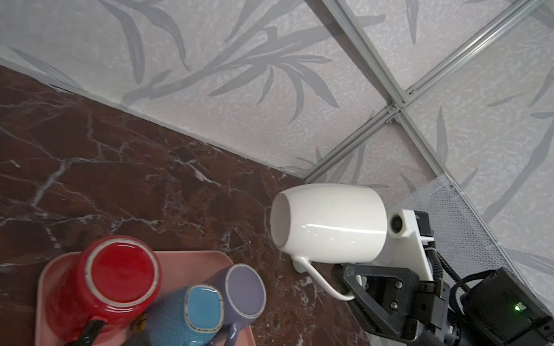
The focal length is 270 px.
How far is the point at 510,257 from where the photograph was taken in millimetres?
583

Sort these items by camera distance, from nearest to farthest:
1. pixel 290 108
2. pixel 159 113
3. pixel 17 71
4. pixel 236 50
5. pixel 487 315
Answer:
1. pixel 487 315
2. pixel 17 71
3. pixel 236 50
4. pixel 159 113
5. pixel 290 108

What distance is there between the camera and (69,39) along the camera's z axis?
0.454 metres

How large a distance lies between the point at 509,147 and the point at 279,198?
66.3 cm

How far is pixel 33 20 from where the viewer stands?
1.382 ft

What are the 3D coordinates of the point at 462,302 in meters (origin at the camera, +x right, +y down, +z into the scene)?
(0.214, 0.139, 0.296)

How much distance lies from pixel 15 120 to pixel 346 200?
0.442 m

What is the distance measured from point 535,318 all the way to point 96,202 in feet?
1.772

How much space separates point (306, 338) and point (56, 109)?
0.572 m

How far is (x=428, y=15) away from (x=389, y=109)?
25.0cm

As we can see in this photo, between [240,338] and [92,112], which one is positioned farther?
[92,112]

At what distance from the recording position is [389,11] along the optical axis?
0.595 m

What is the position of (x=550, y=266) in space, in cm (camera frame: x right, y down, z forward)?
(57.6, 18.4, 54.0)

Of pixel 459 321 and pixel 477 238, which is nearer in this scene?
pixel 459 321

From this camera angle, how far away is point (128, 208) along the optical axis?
0.422 metres

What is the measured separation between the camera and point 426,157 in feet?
2.411

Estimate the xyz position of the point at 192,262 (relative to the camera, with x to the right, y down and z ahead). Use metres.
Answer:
(-0.136, 0.138, 0.439)

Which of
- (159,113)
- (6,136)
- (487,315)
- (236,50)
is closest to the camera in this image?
(487,315)

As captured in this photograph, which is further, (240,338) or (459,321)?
(240,338)

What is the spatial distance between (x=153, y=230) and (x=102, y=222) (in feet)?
0.232

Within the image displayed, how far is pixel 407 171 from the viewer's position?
2.544 feet

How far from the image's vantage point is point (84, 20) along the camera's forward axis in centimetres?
44.2

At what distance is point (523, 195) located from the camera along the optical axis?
0.597m
